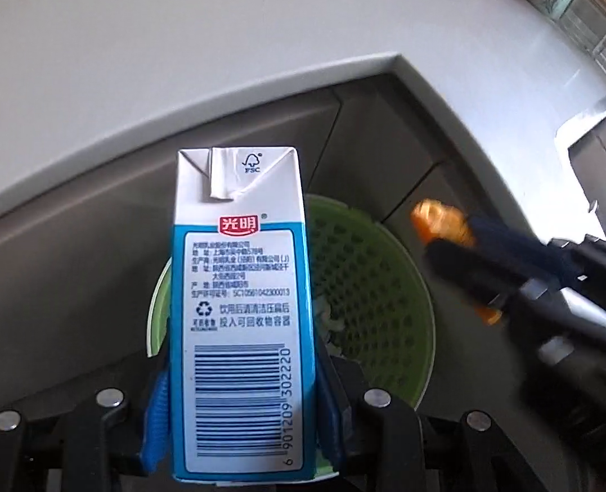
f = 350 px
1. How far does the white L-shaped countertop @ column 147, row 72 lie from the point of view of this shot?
The white L-shaped countertop @ column 147, row 72 sits about 17.3cm away.
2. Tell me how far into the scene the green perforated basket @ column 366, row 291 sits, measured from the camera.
Roughly 41.4cm.
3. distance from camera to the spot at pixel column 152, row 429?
Somewhere near 6.7cm.
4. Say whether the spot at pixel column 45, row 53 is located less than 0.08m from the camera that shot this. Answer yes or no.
No.
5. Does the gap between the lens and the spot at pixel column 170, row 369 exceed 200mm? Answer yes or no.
No.
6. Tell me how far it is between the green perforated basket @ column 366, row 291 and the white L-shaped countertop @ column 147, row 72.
Looks like 33.5cm.
